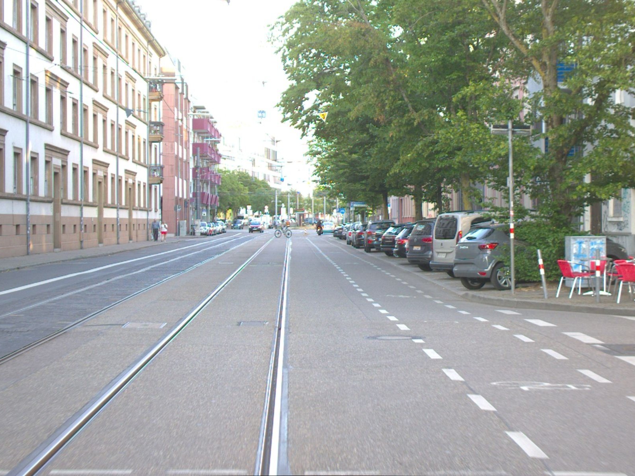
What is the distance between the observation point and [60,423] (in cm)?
1015

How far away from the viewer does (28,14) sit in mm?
53814

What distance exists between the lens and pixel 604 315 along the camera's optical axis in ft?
73.8

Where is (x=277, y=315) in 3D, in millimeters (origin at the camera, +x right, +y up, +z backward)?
(-645, -1226, -21745)

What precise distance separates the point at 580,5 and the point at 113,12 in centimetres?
5219

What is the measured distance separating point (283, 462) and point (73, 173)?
56.0 m

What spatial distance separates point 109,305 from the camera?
23875 mm

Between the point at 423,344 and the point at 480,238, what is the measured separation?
1426 cm

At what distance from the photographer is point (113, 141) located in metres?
77.0

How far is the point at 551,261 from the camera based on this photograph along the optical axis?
84.1 feet

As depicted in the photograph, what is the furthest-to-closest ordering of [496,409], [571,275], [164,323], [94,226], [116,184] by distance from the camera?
[116,184] > [94,226] > [571,275] > [164,323] > [496,409]

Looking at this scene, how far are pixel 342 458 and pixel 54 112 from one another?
51652 mm

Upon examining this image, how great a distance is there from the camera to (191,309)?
22.8 metres

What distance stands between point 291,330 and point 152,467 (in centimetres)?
1084

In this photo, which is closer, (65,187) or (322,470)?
(322,470)

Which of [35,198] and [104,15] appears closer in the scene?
[35,198]

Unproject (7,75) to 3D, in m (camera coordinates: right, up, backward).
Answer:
(-11.39, 5.95, -49.92)

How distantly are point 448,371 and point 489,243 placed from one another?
16.8 m

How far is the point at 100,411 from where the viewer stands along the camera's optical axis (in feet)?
35.2

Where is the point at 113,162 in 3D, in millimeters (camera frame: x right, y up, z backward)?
(-11492, 4213, -76525)

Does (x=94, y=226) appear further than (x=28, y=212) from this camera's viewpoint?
Yes

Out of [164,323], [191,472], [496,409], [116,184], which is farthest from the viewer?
[116,184]

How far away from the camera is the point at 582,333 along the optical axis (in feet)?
59.4
